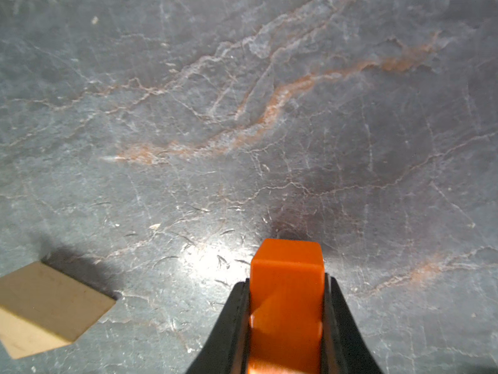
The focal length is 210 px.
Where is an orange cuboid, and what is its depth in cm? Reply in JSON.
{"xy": [288, 268], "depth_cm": 8.3}
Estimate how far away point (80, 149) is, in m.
0.121
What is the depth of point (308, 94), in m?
0.105
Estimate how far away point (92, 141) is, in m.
0.119
